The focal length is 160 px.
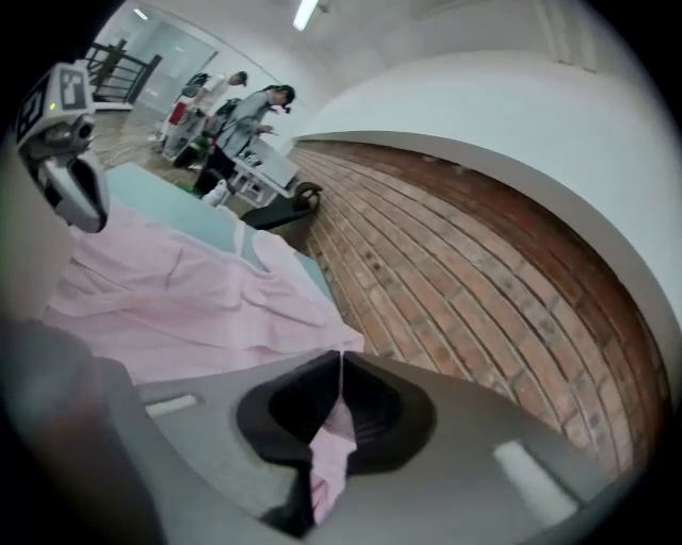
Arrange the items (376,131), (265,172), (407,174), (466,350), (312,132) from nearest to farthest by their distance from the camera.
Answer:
(466,350) < (407,174) < (376,131) < (265,172) < (312,132)

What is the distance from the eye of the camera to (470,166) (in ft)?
1.275

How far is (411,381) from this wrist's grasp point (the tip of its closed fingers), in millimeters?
59

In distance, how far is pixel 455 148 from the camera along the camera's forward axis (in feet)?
1.255

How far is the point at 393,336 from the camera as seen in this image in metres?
0.423

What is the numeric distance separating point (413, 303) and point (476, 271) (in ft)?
0.624

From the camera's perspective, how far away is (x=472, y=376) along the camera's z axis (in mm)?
270

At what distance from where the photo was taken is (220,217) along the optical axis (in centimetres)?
39.5

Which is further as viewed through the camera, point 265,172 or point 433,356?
point 265,172

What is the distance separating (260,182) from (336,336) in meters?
1.550

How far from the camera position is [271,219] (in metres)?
0.693

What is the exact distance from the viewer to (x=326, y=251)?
733mm

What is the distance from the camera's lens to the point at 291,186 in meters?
1.448

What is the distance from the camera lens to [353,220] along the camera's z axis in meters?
0.704

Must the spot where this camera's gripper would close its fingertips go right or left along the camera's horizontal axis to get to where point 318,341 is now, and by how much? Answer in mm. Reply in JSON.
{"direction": "left", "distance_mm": 51}

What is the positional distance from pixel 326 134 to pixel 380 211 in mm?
1348

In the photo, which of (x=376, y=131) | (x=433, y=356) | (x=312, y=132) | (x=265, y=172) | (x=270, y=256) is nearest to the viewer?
(x=433, y=356)

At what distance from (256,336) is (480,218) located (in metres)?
0.627

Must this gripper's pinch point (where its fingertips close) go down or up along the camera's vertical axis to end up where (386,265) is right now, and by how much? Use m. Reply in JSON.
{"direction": "up", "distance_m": 0.071}

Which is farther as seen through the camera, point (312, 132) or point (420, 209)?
point (312, 132)

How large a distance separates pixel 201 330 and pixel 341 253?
54.9 cm

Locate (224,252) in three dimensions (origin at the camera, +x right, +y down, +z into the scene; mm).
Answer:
(-265, -41, 315)

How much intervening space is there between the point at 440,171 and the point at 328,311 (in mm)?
662

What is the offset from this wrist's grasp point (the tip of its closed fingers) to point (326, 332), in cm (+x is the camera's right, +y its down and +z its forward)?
(-3.4, 11.1, 30.4)

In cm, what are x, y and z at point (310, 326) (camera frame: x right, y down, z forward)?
(-7.8, 13.7, 38.2)

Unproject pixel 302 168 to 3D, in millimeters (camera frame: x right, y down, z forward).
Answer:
(-422, -1078, 1508)

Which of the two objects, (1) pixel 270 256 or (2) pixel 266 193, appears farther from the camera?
(2) pixel 266 193
